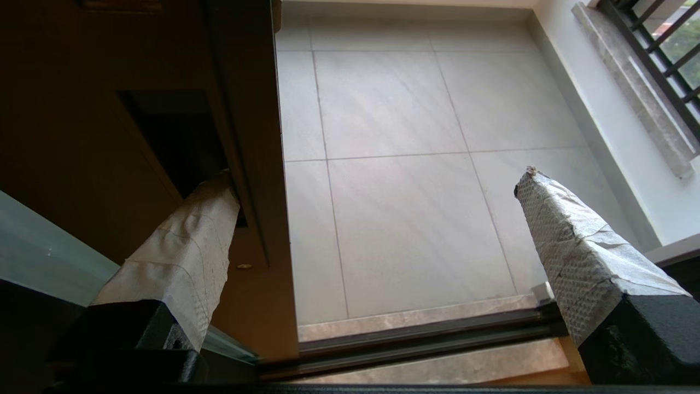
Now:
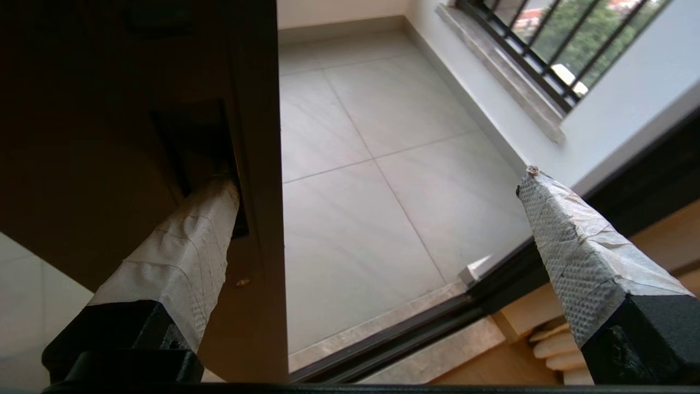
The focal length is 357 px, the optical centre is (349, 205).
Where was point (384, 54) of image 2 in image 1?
[501, 48]
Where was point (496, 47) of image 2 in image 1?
[633, 60]
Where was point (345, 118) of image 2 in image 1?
[448, 105]
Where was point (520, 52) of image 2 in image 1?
[664, 71]
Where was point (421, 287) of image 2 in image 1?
[491, 290]
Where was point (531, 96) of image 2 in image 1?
[663, 122]
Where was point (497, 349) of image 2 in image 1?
[557, 372]
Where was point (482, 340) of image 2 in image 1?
[544, 359]
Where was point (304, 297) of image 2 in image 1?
[376, 269]
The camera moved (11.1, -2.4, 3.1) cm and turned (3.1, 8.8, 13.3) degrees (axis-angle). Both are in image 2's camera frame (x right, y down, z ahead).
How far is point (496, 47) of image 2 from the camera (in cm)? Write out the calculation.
In image 1: (633, 60)
Lens distortion: too large to triangulate
Depth by eye ≈ 154.7 cm
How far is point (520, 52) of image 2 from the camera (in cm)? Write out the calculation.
In image 1: (664, 71)
Lens distortion: too large to triangulate
Depth by eye ≈ 149.8 cm
